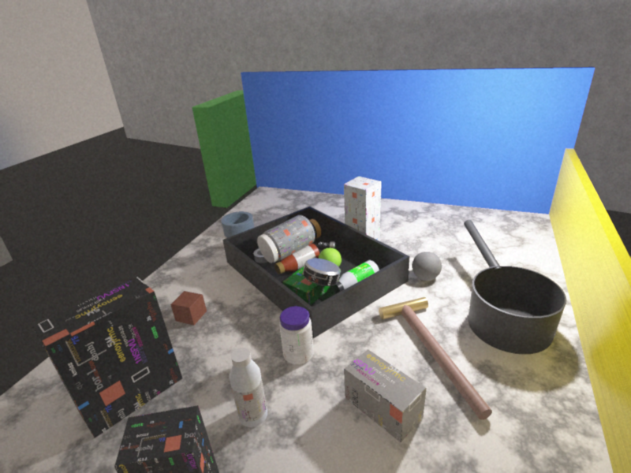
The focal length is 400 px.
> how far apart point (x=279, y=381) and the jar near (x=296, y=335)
Somewhere around 96 mm.
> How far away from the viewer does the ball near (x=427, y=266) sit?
Around 957 mm.
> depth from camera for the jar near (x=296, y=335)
I'd say 744 mm.
